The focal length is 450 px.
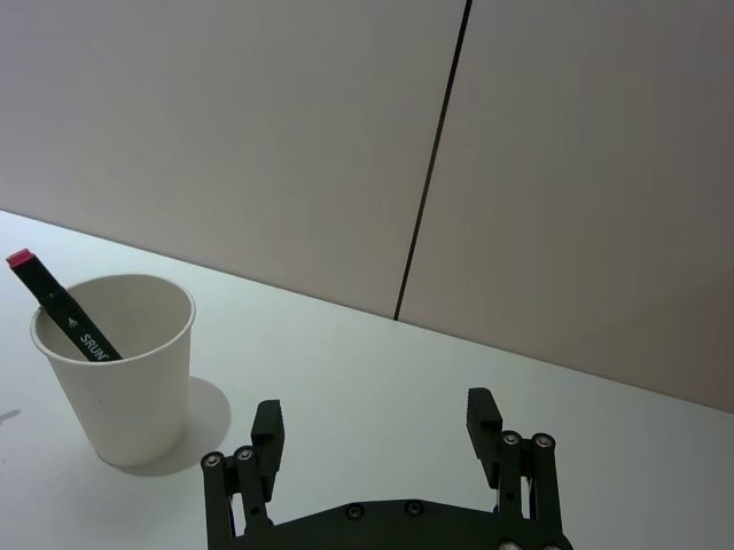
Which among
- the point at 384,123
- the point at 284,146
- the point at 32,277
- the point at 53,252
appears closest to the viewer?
the point at 32,277

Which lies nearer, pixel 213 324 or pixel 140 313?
pixel 140 313

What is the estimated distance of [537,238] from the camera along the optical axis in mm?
407

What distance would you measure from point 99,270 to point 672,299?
574 millimetres

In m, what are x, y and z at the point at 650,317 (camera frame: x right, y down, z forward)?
(0.266, 0.039, 0.416)

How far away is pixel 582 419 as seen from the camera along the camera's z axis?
426mm

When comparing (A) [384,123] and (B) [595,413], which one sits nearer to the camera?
(A) [384,123]

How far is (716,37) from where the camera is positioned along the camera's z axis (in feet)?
0.984

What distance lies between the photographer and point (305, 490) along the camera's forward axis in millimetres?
335

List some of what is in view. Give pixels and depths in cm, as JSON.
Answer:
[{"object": "cup", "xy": [116, 366], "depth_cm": 24.3}]

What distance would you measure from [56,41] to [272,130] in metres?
0.225

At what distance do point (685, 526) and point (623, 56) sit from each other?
36.9 centimetres

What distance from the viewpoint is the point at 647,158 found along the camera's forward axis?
348 millimetres

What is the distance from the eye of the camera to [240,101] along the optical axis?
0.413m

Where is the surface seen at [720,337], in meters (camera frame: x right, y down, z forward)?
(0.323, 0.056, 0.405)

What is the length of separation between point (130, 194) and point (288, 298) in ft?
0.693

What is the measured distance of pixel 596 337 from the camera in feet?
1.451

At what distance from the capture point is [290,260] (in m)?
0.490
